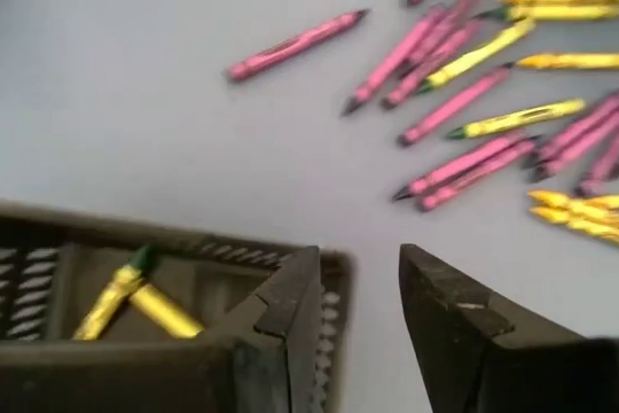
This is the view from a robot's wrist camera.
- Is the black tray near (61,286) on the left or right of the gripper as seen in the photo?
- Left for the black tray near (61,286).
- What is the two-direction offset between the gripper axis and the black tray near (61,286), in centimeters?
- Move the gripper 14.4 cm to the left and 5.0 cm down.
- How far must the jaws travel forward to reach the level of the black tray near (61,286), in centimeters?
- Looks like 6.7 cm.
